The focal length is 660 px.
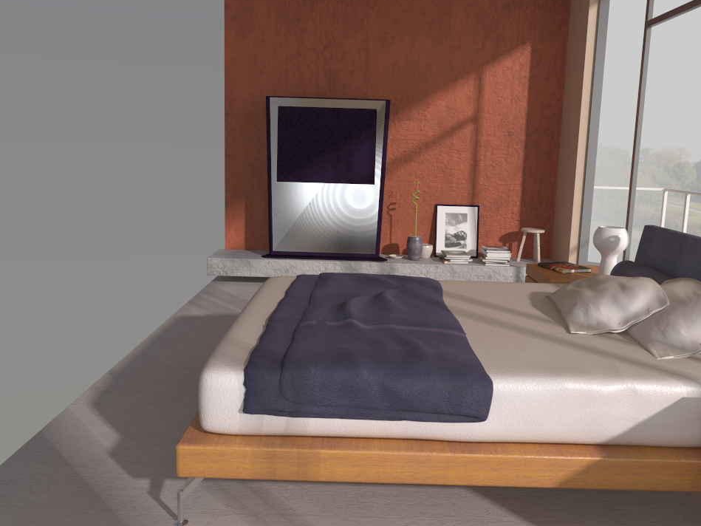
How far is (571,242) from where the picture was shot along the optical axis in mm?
6364

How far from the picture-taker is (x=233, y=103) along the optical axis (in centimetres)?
676

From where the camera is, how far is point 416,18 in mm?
6584

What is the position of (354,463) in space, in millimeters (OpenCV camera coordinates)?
(16, 714, 2341)

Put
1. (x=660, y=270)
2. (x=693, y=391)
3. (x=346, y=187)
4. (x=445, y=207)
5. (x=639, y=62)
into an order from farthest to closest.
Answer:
(x=639, y=62) → (x=445, y=207) → (x=346, y=187) → (x=660, y=270) → (x=693, y=391)

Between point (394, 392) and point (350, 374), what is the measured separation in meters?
0.17

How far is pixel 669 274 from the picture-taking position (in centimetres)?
357

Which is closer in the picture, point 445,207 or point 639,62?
point 445,207

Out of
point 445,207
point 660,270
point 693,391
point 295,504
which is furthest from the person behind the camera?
point 445,207

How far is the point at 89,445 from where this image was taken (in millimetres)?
2992

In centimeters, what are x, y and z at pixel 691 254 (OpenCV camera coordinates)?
(178, -4, 339)

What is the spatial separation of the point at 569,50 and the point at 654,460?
5194 millimetres

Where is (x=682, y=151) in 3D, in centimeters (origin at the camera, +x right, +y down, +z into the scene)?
(1072, -362, 2097)

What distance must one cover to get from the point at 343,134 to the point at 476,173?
149cm

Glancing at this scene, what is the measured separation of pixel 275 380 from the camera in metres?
2.35

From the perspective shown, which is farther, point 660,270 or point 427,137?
point 427,137

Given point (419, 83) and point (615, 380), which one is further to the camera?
point (419, 83)

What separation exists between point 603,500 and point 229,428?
1512 mm

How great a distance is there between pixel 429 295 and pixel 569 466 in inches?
54.9

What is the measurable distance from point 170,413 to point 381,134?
12.6ft

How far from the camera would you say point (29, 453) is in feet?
9.52

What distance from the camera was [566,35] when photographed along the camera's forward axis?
6589mm

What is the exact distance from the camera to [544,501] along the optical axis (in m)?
2.61
